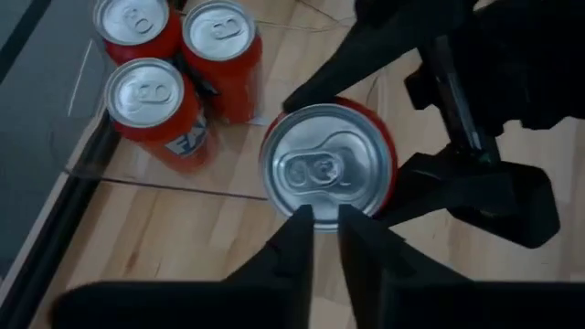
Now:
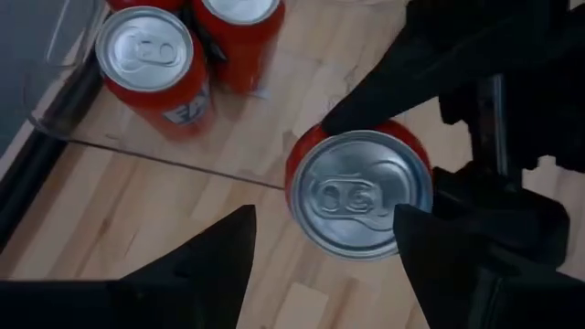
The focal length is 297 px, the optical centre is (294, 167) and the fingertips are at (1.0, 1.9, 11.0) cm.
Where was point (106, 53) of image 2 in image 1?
[113, 100]
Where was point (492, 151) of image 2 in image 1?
[460, 128]
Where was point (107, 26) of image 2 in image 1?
[113, 79]
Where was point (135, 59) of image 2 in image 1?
[136, 102]
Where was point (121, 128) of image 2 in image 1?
[138, 169]
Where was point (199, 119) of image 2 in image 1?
[201, 149]
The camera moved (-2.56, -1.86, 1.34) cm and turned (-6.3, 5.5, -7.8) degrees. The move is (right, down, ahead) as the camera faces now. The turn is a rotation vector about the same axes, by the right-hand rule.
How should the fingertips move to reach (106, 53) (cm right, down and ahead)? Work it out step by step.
Match in image 1: (113, 100)
Lens distortion: small
With the camera's turn undone = (113, 100) rotated by (6.3, -5.5, 7.8) degrees = (78, 30)
Shift in x = 78 − 106 = -28 px
Pixels from centre = 78 − 294 = -216 px
Depth = (focal length × move right − pixels from centre × move ahead) / shift = (297 × (-2.56) − (-216) × 1.34) / (-28) = (-760.32 − (-289.44)) / (-28) = -470.88 / (-28) = 16.8 cm
Right of the camera ≈ -10.8 cm
Down from the camera ≈ -6.5 cm
From the fingertips = (right, down, depth) − fingertips = (-10.8, -6.5, 16.8) − (1.0, 1.9, 11.0) = (-11.8, -8.4, 5.8) cm
Is that point where the fingertips would close? no
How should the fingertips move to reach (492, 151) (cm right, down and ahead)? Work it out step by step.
Match in image 1: (460, 128)
Lens distortion: small
With the camera's turn undone = (460, 128) rotated by (6.3, -5.5, 7.8) degrees = (432, 117)
Shift in x = 432 − 492 = -60 px
Pixels from centre = 432 − 294 = 138 px
Depth = (focal length × move right − pixels from centre × move ahead) / shift = (297 × (-2.56) − 138 × 1.34) / (-60) = (-760.32 − 184.92) / (-60) = -945.24 / (-60) = 15.8 cm
Right of the camera = (x − centre x) × depth / focal length = (492 − 294) × 15.8 / 297 = 10.5 cm
Down from the camera = (y − centre y) × depth / focal length = (151 − 167) × 15.8 / 297 = -0.9 cm
From the fingertips = (right, down, depth) − fingertips = (10.5, -0.9, 15.8) − (1.0, 1.9, 11.0) = (9.5, -2.8, 4.8) cm
Is that point where the fingertips would close? no
